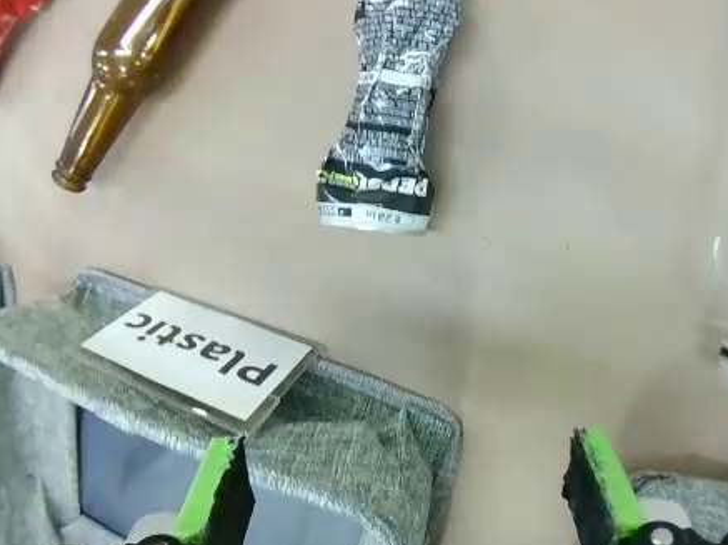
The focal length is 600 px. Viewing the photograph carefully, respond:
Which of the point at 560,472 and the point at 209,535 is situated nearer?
the point at 209,535

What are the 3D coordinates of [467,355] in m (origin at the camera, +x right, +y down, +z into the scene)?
(0.055, 0.044, 0.315)

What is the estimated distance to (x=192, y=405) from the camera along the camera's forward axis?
0.28 meters

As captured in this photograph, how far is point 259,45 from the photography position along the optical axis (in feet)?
1.12

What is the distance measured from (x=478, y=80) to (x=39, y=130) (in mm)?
323

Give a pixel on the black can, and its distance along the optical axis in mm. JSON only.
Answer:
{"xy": [390, 97], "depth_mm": 276}

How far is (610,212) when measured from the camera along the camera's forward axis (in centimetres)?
28.6

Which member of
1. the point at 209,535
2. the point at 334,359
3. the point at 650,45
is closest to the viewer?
the point at 209,535

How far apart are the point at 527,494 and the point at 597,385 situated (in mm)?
73

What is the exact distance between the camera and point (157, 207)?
371 millimetres

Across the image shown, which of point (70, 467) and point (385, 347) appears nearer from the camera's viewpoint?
point (385, 347)

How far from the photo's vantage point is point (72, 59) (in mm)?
389

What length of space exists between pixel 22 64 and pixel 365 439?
0.39m

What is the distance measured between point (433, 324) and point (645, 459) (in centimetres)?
13.8

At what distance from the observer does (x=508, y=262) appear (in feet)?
1.00

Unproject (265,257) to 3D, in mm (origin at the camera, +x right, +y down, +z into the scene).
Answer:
(-57, -9, 348)

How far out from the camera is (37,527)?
1.299 ft

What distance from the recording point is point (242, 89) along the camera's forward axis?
346 millimetres
